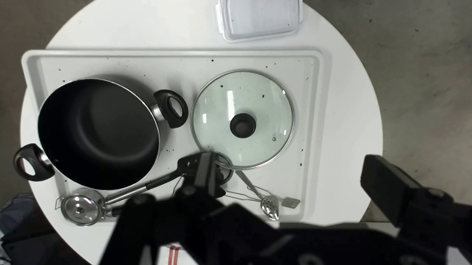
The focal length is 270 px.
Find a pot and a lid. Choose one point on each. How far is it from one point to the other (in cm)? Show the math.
Pot: at (102, 113), depth ≈ 64.2 cm
Lid: at (243, 113), depth ≈ 61.8 cm
Difference in the image plane ≈ 33.4 cm
Depth difference = 64.2 − 61.8 = 2.4 cm
Straight-line distance = √(difference in the image plane² + depth difference²) = √(33.4² + 2.4²) = 33.5 cm
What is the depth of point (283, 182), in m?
0.705
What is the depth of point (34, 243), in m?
1.129
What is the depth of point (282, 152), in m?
0.669
